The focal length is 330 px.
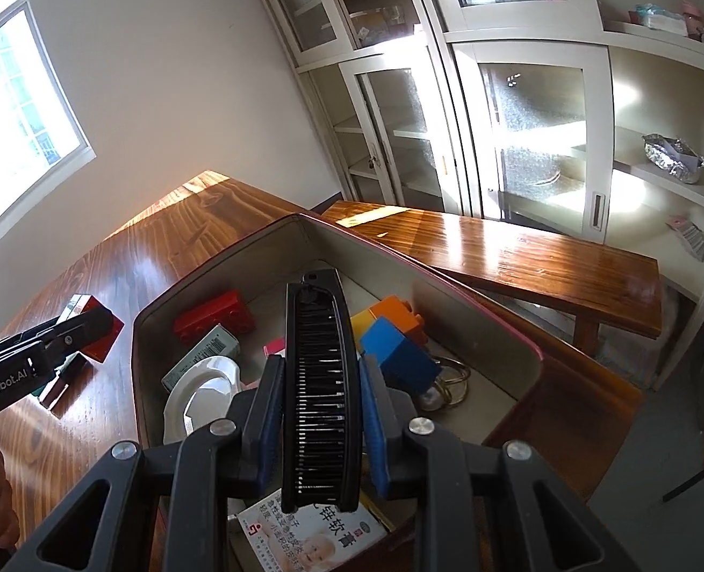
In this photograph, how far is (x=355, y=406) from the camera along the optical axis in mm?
107

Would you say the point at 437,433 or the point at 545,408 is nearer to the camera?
the point at 437,433

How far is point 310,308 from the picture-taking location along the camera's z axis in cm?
13.6

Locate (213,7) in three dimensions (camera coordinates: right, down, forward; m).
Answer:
(-0.564, -1.212, 0.949)

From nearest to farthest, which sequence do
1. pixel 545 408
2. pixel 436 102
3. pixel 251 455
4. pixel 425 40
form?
1. pixel 251 455
2. pixel 545 408
3. pixel 425 40
4. pixel 436 102

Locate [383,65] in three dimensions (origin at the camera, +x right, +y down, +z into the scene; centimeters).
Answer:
(12.3, -72.7, 91.9)

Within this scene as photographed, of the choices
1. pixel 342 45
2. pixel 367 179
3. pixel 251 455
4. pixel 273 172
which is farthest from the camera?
pixel 367 179

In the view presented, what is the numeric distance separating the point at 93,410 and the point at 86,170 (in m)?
1.238

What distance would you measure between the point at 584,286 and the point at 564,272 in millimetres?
59

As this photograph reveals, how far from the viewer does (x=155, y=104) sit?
3.359 feet

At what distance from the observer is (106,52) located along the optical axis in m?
0.792

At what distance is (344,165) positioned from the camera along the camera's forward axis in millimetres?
1621

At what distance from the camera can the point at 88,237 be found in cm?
106.2

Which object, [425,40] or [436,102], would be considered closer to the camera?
[425,40]

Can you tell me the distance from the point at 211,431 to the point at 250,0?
5.481 ft

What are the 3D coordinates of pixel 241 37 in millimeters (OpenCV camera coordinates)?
(-458, -1095, 1086)

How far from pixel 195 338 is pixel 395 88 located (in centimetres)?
108.0

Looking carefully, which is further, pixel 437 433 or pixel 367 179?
pixel 367 179

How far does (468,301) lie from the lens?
0.158 m

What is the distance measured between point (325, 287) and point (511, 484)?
10.6 cm

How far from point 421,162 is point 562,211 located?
595mm

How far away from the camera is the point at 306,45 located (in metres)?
1.151

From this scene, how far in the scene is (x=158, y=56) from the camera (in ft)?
3.072
